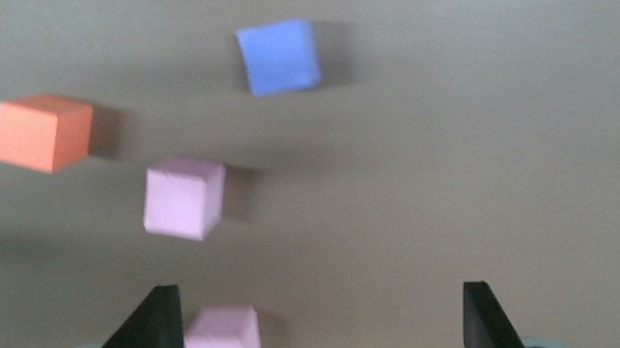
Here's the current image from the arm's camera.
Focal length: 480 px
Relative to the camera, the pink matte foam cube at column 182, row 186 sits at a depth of 47.1cm.
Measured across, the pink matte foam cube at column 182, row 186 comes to 7.5cm.
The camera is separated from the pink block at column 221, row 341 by 50.1cm.
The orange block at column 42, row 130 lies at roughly 46.7cm from the camera.
